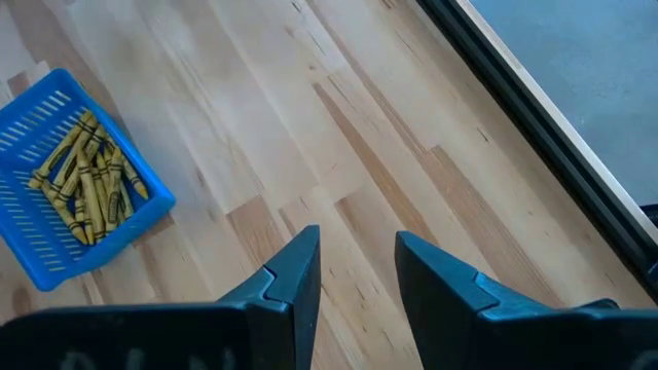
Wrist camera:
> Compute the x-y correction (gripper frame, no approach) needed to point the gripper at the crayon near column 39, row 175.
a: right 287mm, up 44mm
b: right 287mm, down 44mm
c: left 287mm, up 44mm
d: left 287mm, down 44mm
d
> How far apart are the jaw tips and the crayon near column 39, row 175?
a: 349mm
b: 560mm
a
